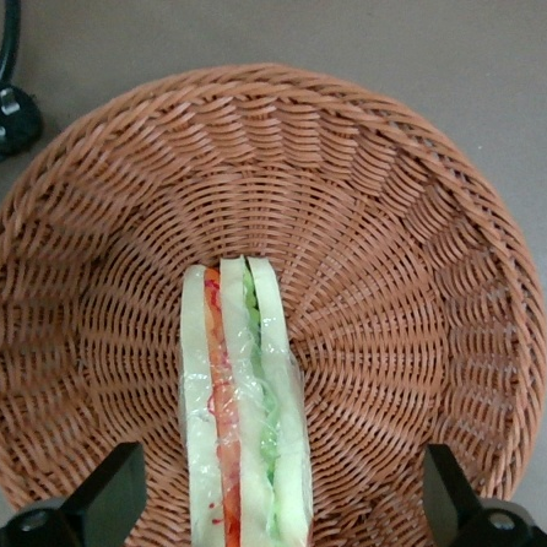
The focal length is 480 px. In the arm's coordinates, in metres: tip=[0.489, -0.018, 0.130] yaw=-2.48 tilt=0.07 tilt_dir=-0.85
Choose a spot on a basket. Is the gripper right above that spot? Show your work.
Basket: pixel (299, 168)
Going straight down, the gripper lands at: (295, 412)
Error right in the picture ~ 0.001 m
Error up in the picture ~ 0.116 m
Picture right, in the arm's axes = (cos(yaw), sin(yaw)) = (cos(-2.48), sin(-2.48)) = (-0.789, -0.614)
Picture up, in the arm's axes = (-sin(yaw), cos(yaw)) = (0.614, -0.789)
Move = error right * picture right + error up * picture up = 0.001 * (-0.789, -0.614) + 0.116 * (0.614, -0.789) = (0.070, -0.092) m
New position = tip + move = (0.489, -0.018) + (0.070, -0.092) = (0.559, -0.110) m
Distance to move = sqrt(0.070**2 + (-0.092)**2) = 0.116 m
Lined up (within 0.02 m)? 0.116 >= 0.02, so no
